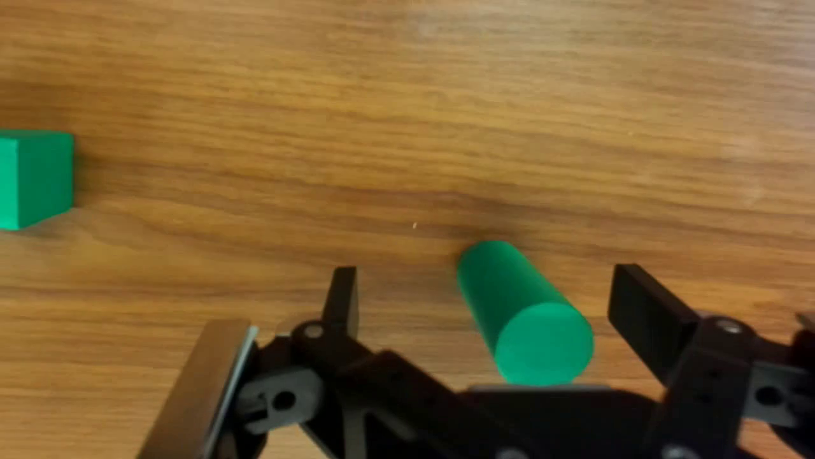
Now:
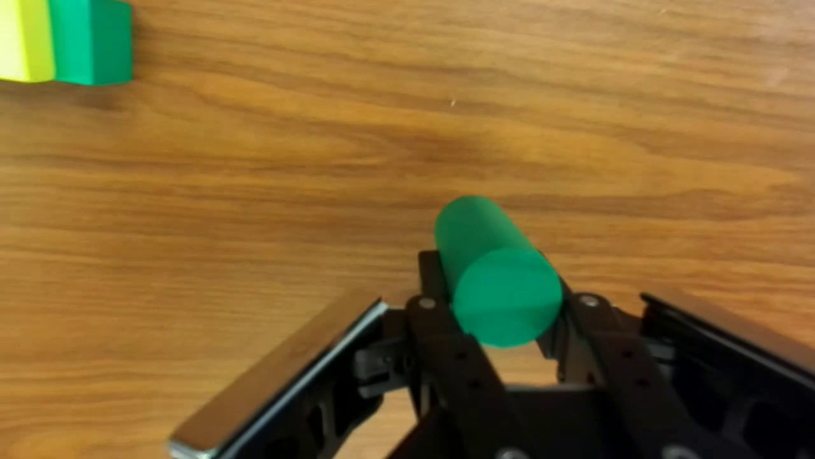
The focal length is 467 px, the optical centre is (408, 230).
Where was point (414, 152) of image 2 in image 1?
[375, 275]
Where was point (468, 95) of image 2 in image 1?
[431, 218]
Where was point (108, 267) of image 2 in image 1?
[41, 399]
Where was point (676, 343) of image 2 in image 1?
on the gripper
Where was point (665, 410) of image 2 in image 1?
on the gripper
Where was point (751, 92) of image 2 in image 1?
[727, 211]
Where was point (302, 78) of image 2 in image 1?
[253, 204]
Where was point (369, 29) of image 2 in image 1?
[324, 154]
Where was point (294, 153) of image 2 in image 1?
[246, 278]
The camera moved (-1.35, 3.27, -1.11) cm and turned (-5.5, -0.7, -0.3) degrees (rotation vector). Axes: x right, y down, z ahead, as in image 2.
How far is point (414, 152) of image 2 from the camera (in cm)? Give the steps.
Match in image 1: (375, 275)
Lens distortion: small
With the camera's turn undone = (375, 275) rotated by (5.5, 0.7, 0.3) degrees = (381, 230)
Parallax in y = 230 - 152 = 78 px
Pixels from centre = 230 - 230 = 0 px
Depth = (focal length · move down - pixels from centre · move ahead) / parallax = (467 · 3.27 - 0 · (-1.11)) / 78 = (1527.09 - 0) / 78 = 1527.09 / 78 = 19.6 cm
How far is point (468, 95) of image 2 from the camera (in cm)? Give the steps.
Match in image 1: (431, 218)
Lens distortion: small
With the camera's turn undone = (431, 218) rotated by (5.5, 0.7, 0.3) degrees = (437, 173)
Parallax in y = 173 - 95 = 78 px
Pixels from centre = 173 - 230 = -57 px
Depth = (focal length · move down - pixels from centre · move ahead) / parallax = (467 · 3.27 - (-57) · (-1.11)) / 78 = (1527.09 - 63.27) / 78 = 1463.82 / 78 = 18.8 cm
